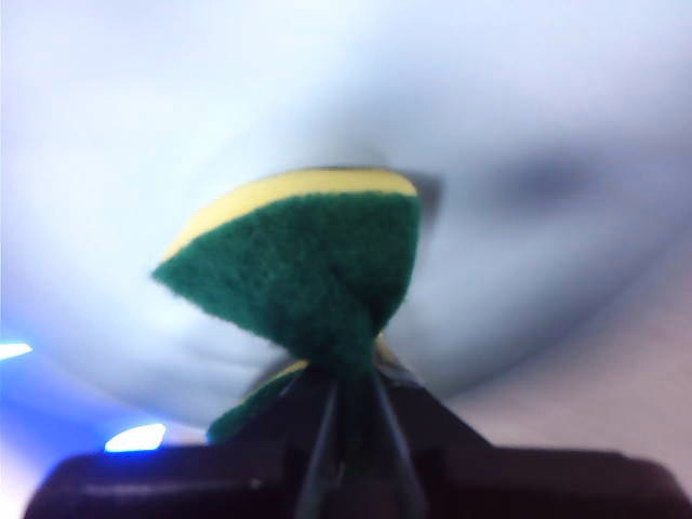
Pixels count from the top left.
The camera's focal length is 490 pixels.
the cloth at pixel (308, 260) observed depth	12.1 cm
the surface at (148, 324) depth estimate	18.1 cm
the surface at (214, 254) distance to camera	12.8 cm
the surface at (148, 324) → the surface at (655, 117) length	17.7 cm
